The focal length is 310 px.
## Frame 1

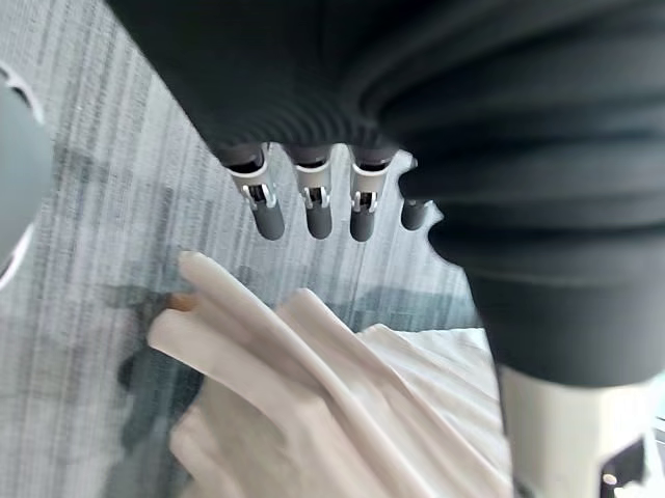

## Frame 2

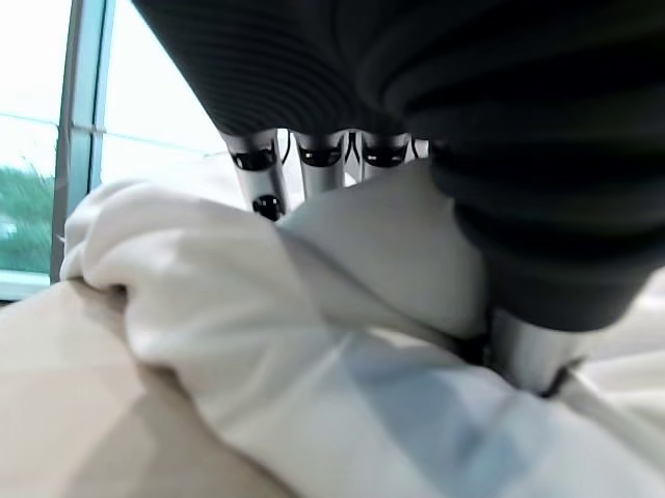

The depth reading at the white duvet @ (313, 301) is 9 centimetres.
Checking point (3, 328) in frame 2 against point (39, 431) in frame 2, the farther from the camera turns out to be point (3, 328) in frame 2.
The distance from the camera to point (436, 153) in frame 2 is 7 centimetres.
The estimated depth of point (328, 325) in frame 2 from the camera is 9 centimetres.
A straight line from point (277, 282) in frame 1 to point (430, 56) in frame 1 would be 71 centimetres long.
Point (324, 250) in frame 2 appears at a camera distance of 9 centimetres.
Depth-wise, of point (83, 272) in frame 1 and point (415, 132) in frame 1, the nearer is point (415, 132) in frame 1.
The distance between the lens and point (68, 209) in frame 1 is 48 centimetres.
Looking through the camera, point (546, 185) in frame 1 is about 5 centimetres away.
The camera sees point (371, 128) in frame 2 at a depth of 9 centimetres.
